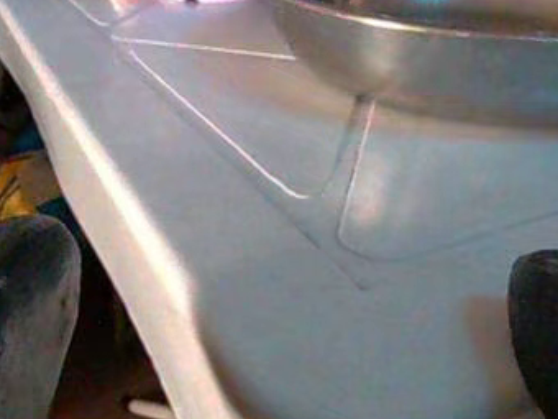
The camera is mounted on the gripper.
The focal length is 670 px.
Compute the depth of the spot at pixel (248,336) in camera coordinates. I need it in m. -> approximately 0.103m
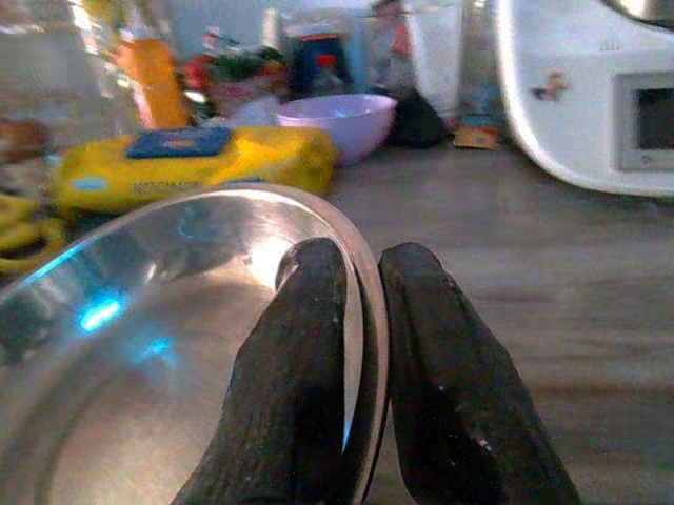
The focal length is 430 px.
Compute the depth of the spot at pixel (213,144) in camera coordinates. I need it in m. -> approximately 0.376m
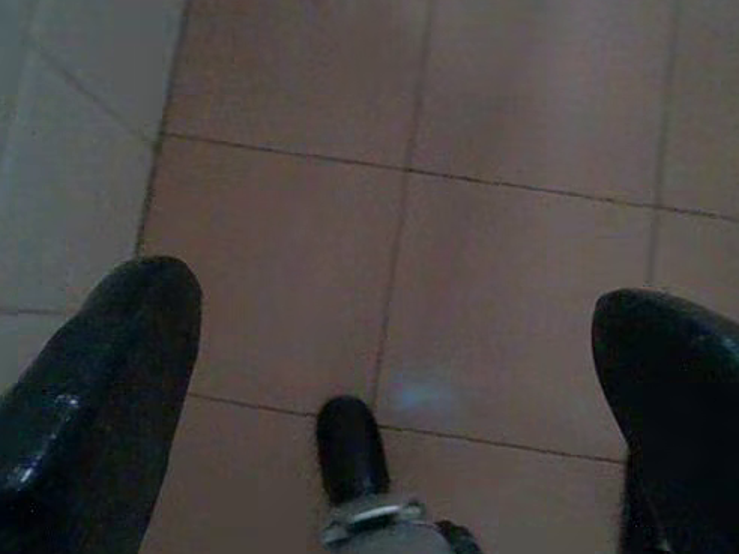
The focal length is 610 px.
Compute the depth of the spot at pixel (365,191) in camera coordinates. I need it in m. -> approximately 0.686m
